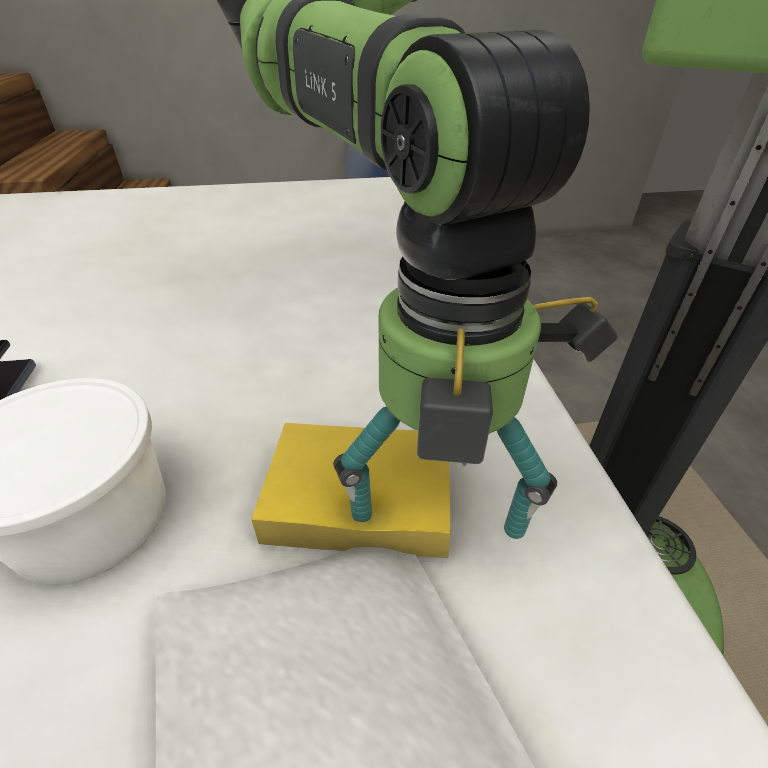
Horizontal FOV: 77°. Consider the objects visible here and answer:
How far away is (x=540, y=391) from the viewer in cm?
45.9

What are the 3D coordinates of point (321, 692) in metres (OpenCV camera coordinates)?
(-0.030, 0.146, 0.229)

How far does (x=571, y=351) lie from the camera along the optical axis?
193.2cm

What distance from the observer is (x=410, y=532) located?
1.011 ft

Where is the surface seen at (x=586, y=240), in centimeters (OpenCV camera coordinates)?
(115.5, -81.9, 275.6)

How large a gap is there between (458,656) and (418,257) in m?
0.213

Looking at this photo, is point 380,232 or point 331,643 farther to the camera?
point 380,232

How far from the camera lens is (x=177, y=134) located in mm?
2231

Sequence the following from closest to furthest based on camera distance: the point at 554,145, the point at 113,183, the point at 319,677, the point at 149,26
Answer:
the point at 554,145 < the point at 319,677 < the point at 149,26 < the point at 113,183

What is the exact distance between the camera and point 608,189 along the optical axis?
8.879 ft

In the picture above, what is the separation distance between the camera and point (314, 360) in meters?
0.495

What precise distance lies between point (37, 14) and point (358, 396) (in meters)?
2.457

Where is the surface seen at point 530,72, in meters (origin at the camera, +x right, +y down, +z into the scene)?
(0.050, -0.107, 0.165)

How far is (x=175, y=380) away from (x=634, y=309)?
86.34 inches

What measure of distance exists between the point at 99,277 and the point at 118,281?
31 millimetres

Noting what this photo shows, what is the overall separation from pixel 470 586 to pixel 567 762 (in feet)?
0.322

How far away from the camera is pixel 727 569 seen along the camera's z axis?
47.63 inches

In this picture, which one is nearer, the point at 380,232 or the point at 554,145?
the point at 554,145

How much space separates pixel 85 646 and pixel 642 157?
3.138m

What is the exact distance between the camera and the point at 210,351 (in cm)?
50.7

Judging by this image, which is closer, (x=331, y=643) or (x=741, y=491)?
(x=331, y=643)

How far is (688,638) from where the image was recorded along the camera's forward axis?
0.941ft

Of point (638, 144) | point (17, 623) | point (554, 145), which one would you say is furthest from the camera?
point (638, 144)
